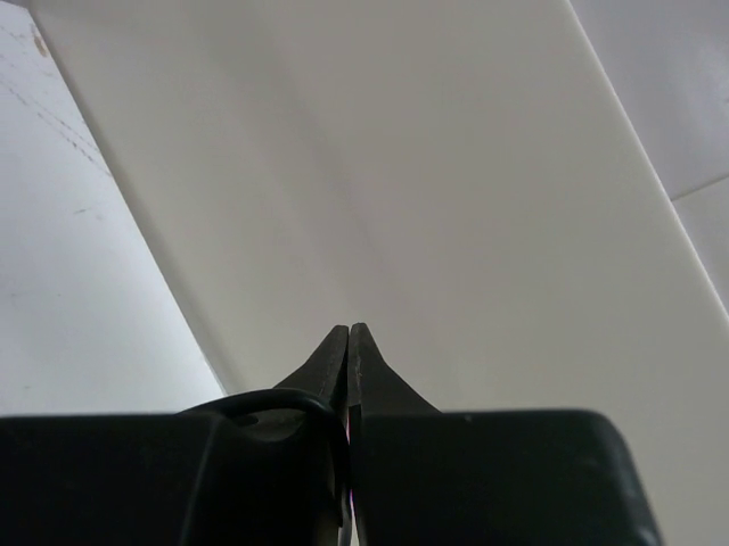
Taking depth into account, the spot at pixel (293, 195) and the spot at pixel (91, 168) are 0.273 meters apart.
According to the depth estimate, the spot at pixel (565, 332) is 0.444 meters from the camera.
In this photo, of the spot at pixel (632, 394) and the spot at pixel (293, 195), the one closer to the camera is the spot at pixel (632, 394).
